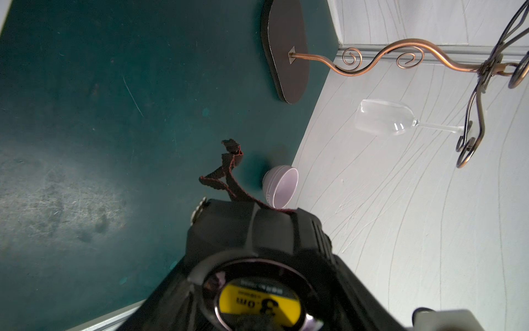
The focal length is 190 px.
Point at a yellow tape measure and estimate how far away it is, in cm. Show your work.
Position in the image: (272, 300)
Edges: (221, 293), (301, 309)
Size in the image = √((301 − 221)² + (309 − 293)²) = 82 px
Real size ≈ 3.1 cm
Depth = focal length × real size ÷ size in the image = 190 × 3.1 ÷ 82 = 7.2 cm
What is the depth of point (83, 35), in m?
0.179
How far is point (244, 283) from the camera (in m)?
0.068
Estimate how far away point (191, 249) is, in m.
0.070
